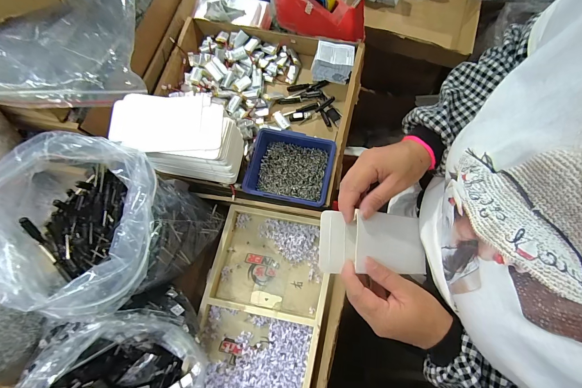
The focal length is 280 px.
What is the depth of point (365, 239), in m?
0.314
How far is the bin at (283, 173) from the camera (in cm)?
50.3
